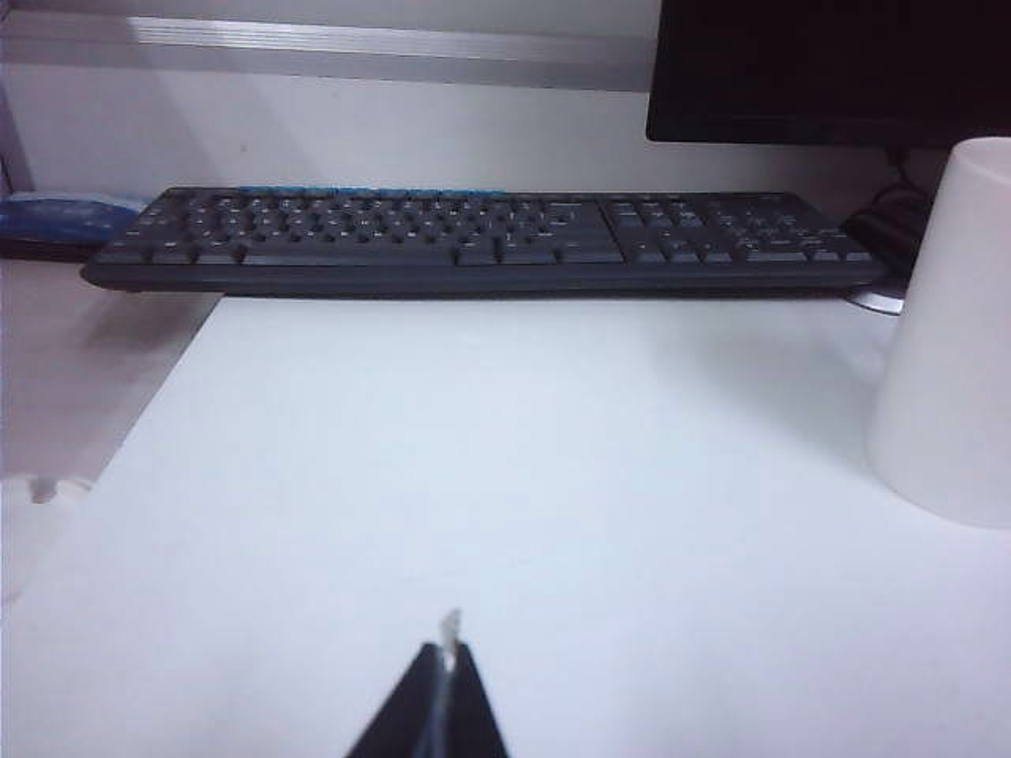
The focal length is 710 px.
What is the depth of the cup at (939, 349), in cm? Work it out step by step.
Real span: about 12.1 cm
Endpoints: (939, 183), (939, 515)
Span in the image = 515 - 183 = 332 px
Distance from the camera = focal length * real span / span in the image = 710 * 12.1 / 332 = 25.9 cm
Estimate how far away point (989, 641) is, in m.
0.223
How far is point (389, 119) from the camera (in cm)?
57.2
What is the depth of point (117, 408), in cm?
38.8
